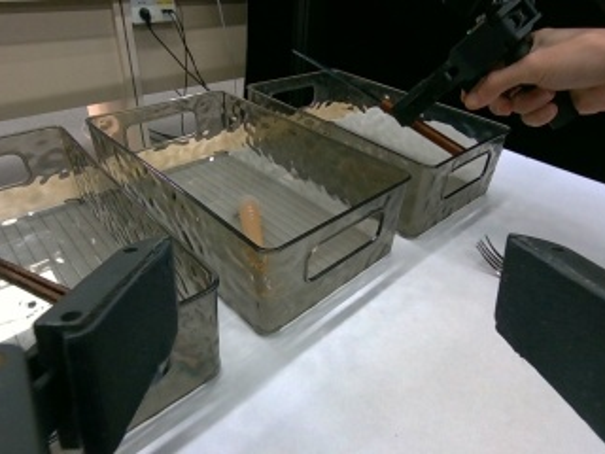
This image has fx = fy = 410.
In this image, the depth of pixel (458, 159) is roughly 36.2 cm.
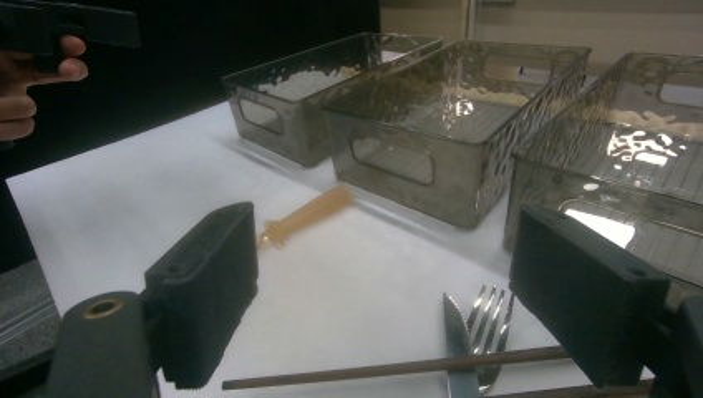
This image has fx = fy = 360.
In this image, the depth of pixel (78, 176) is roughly 42.9 cm.
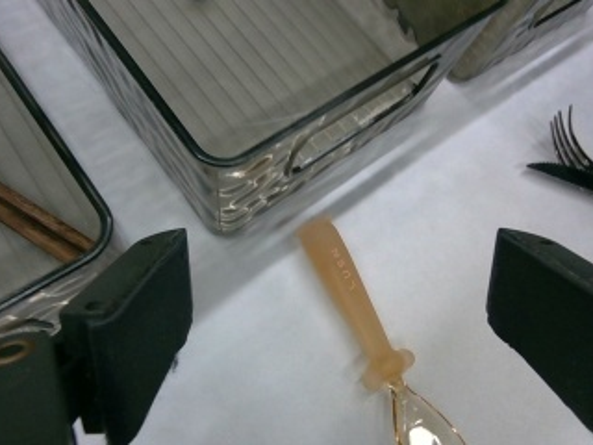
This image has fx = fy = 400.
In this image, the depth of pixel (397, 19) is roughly 23.2 cm.
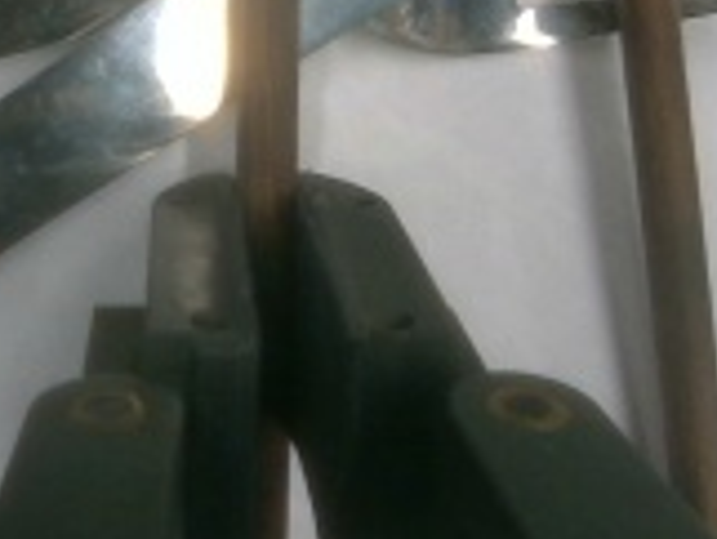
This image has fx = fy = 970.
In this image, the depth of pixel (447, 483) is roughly 7.1 cm.
